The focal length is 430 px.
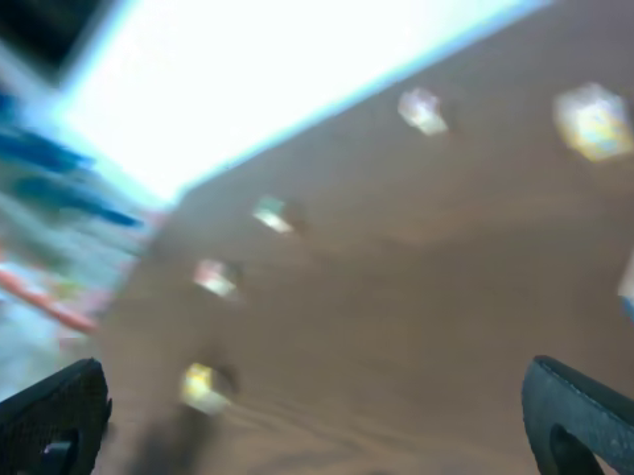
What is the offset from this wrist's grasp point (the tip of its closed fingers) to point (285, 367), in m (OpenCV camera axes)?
(-0.027, 0.088, 0.307)

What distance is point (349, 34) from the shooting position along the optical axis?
0.648 metres

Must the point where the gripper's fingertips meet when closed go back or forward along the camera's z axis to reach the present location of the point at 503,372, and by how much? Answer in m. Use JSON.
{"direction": "forward", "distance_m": 0.168}

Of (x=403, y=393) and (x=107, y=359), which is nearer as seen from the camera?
(x=403, y=393)

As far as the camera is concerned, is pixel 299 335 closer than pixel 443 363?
No

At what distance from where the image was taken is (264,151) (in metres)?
0.849

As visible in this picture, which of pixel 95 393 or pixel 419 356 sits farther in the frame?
pixel 419 356

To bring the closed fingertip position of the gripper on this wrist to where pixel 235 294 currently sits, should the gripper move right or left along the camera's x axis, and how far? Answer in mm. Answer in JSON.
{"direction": "left", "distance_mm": 104}

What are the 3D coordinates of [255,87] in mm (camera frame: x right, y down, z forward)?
(-114, -278, 789)

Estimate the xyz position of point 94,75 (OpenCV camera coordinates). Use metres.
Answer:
(-0.484, -0.352, 0.914)

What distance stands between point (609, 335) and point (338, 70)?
58.3 cm

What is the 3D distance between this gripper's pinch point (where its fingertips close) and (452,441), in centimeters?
20.3

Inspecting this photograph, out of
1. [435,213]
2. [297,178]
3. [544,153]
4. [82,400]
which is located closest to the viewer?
[82,400]

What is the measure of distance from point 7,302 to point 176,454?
0.900m

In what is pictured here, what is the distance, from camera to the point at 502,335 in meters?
0.279

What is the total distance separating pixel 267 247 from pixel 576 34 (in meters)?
0.418

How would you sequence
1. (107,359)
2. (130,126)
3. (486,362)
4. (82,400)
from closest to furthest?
(82,400) < (486,362) < (107,359) < (130,126)

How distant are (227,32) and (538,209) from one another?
1.975 feet

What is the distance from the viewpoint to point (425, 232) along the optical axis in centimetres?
38.8

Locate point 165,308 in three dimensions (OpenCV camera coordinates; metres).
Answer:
(-0.244, 0.114, 0.686)

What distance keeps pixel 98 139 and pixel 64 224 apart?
0.257 m

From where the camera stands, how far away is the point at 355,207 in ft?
1.620

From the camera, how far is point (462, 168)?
1.345 feet

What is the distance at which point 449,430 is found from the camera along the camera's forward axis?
0.863ft

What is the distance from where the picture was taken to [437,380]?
28.9 cm

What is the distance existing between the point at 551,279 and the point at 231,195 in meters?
0.628

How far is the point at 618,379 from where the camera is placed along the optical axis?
0.222m
